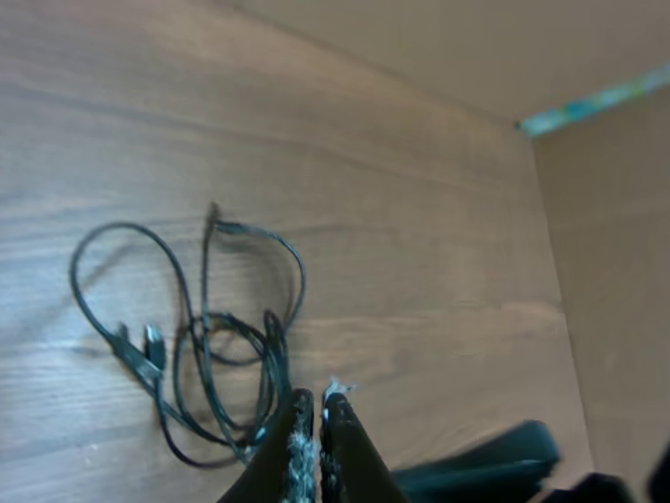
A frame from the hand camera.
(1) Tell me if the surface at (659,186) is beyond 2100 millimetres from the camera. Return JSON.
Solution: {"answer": false}
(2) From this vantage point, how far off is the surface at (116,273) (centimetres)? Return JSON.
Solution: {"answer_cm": 38.7}
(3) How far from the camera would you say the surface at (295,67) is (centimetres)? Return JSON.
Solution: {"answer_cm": 58.3}
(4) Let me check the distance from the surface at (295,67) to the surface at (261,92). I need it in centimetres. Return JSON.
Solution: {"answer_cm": 7.6}
